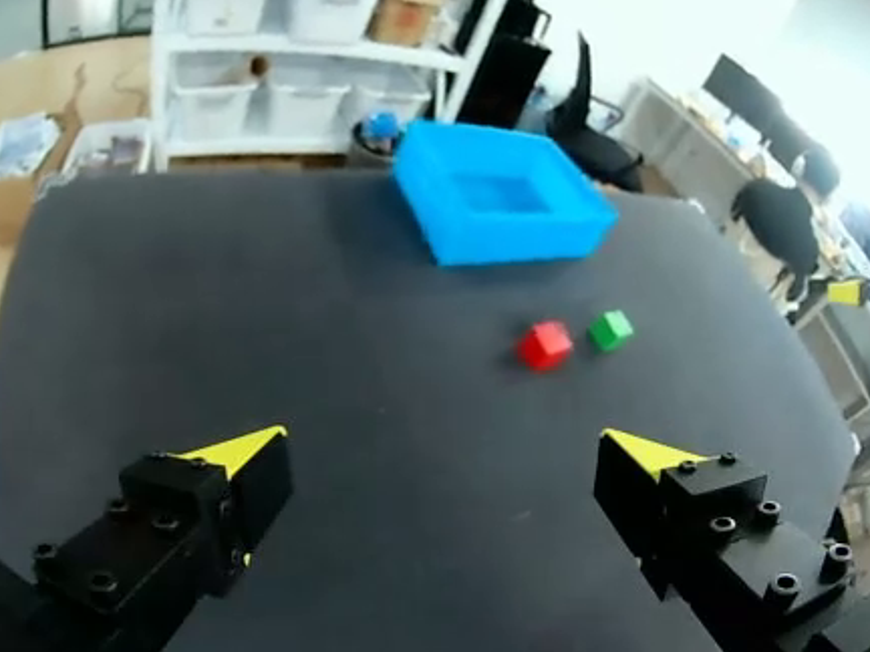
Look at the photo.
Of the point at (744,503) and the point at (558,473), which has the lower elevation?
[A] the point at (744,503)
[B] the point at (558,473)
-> [B] the point at (558,473)
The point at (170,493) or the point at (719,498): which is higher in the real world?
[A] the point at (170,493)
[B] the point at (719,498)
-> [B] the point at (719,498)
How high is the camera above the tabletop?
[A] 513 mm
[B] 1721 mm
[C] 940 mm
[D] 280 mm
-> [D] 280 mm
